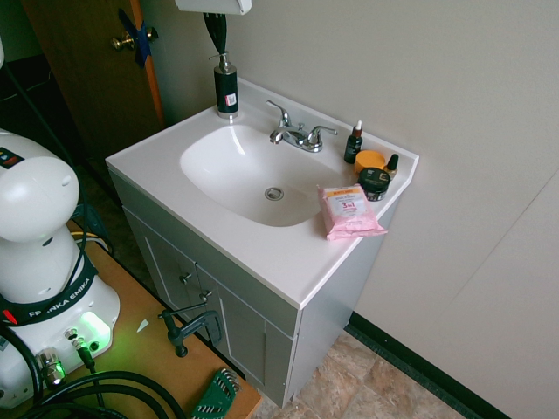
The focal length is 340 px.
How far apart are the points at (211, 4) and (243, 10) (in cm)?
8.4
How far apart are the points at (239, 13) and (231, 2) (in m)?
0.029
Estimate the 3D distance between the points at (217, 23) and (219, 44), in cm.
4.9
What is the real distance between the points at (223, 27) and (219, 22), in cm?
2.2
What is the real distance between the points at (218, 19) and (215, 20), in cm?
1.1
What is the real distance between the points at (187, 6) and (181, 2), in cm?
1.8
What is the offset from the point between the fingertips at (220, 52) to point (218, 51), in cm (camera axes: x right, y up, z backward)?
-0.2, -0.2, 1.4
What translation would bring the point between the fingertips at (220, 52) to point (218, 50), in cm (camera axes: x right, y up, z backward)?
-0.2, -0.1, 1.6
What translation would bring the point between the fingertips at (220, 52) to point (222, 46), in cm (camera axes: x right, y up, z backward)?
0.7, 0.8, 1.7
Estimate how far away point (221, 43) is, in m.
0.862
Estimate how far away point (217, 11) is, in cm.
79.8
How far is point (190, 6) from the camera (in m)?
0.820
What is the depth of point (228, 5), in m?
0.776
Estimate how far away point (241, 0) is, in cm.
75.2
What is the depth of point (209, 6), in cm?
79.8
